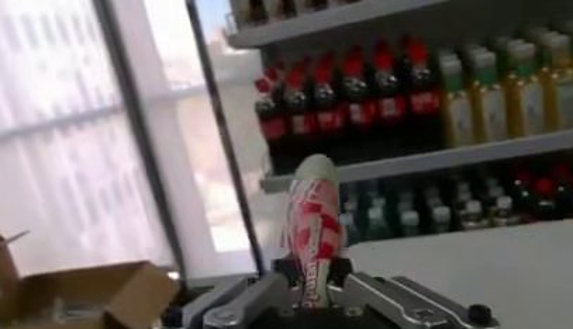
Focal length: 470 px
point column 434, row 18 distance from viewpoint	4.3 feet
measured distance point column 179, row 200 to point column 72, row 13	2.9 feet
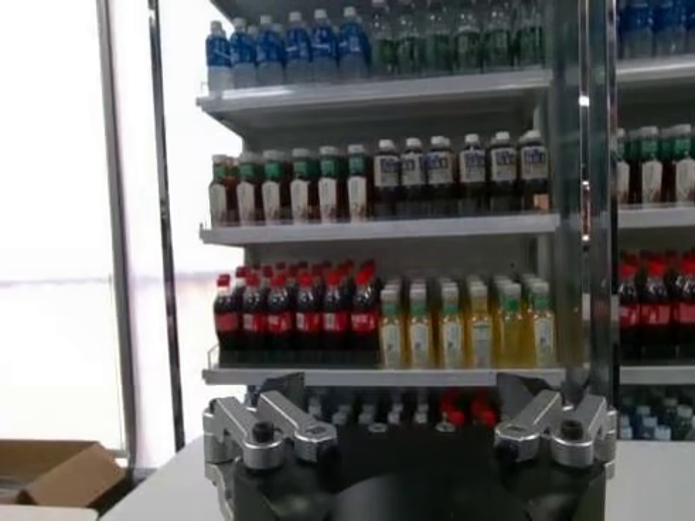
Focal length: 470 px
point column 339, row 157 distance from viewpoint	3.9 feet
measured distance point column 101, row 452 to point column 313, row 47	5.9 feet
